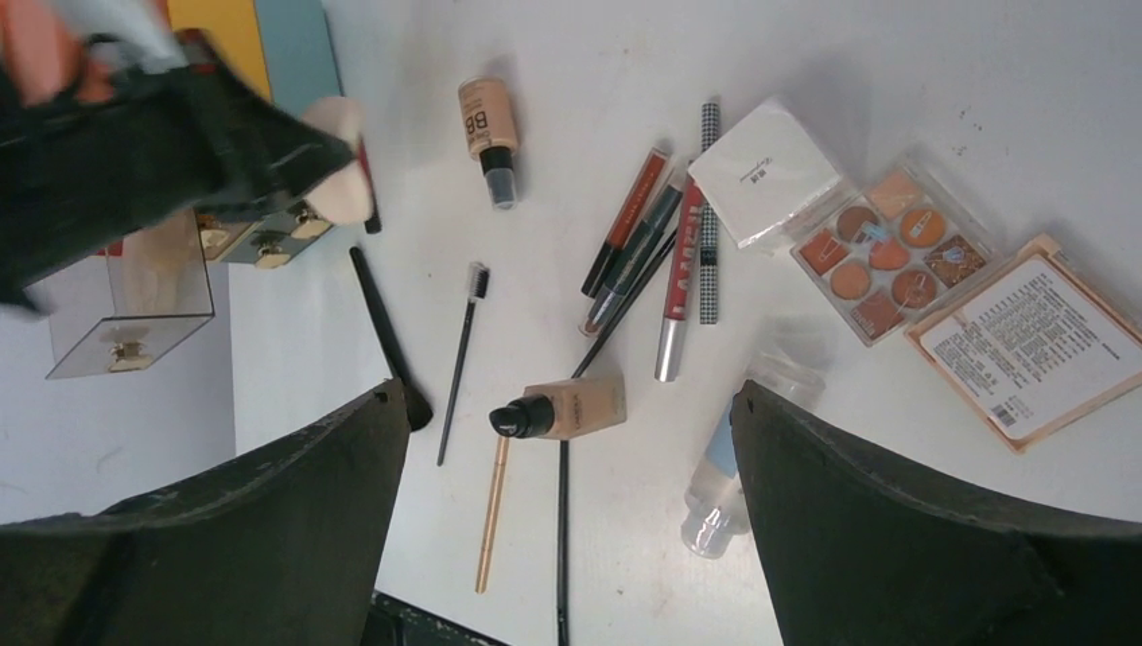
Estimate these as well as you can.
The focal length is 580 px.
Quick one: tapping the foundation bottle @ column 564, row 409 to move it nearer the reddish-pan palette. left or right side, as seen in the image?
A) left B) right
A)
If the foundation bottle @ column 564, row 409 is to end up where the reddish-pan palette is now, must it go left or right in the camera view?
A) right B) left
A)
